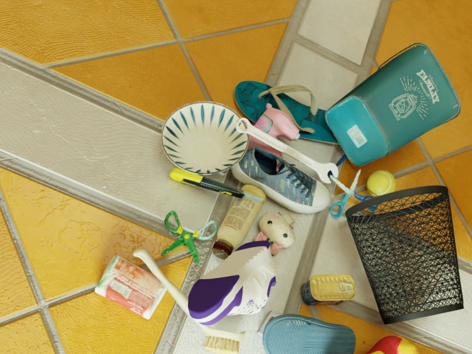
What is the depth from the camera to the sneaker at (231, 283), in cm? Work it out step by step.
Edges: (187, 298), (276, 273)
Real size parallel to the image plane ≈ 17.1 cm
Size in the image = sqrt((276 - 187)^2 + (298 - 273)^2) = 92 px
Focal length ≈ 580 px
Depth = focal length * real size / size in the image = 580 * 17.1 / 92 = 107.8 cm
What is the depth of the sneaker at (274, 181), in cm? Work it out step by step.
Edges: (241, 158), (327, 207)
Real size parallel to the image plane ≈ 20.8 cm
Size in the image = sqrt((327 - 241)^2 + (207 - 158)^2) = 99 px
Depth = focal length * real size / size in the image = 580 * 20.8 / 99 = 121.9 cm
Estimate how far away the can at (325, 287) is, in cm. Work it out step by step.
Edges: (301, 290), (355, 289)
Real size parallel to the image plane ≈ 11.1 cm
Size in the image = sqrt((355 - 301)^2 + (290 - 289)^2) = 54 px
Depth = focal length * real size / size in the image = 580 * 11.1 / 54 = 119.2 cm
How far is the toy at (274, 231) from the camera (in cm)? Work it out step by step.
Edges: (274, 212), (274, 255)
Real size parallel to the image plane ≈ 9.1 cm
Size in the image = 255 - 212 = 43 px
Depth = focal length * real size / size in the image = 580 * 9.1 / 43 = 122.7 cm
